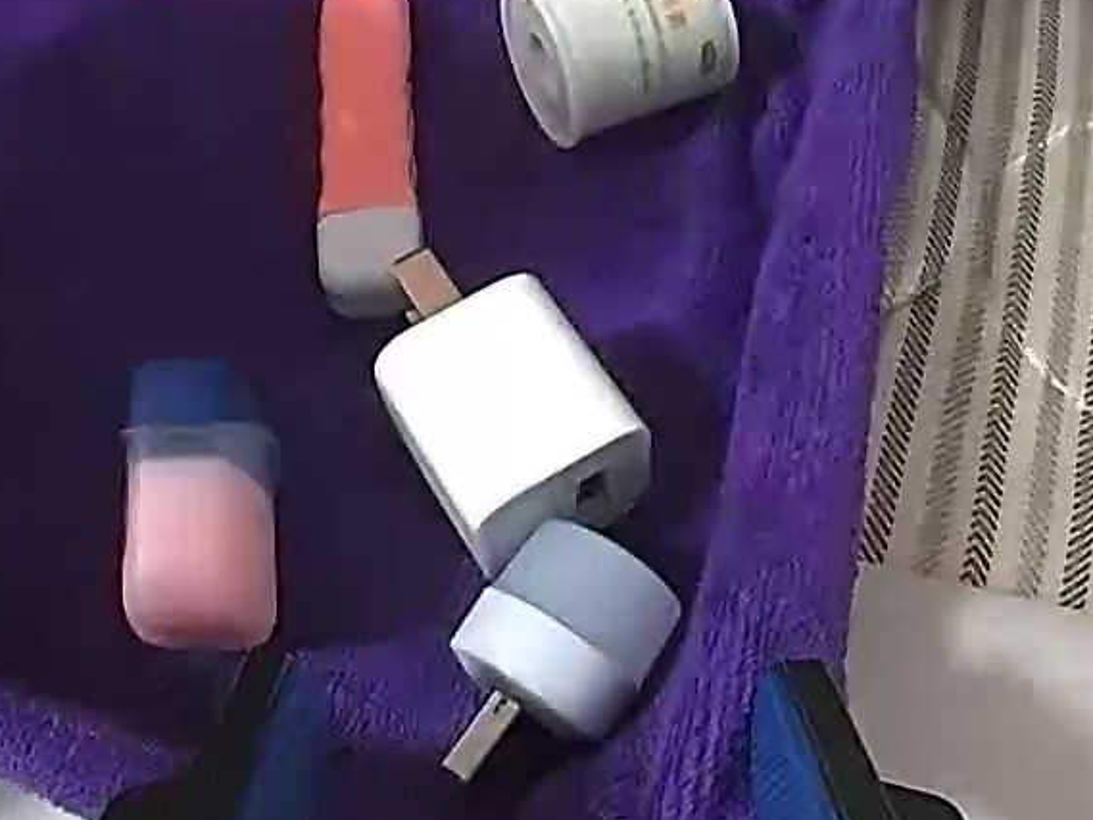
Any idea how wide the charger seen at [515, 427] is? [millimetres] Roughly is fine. 26 millimetres.
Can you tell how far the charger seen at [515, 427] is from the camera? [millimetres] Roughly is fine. 147 millimetres.
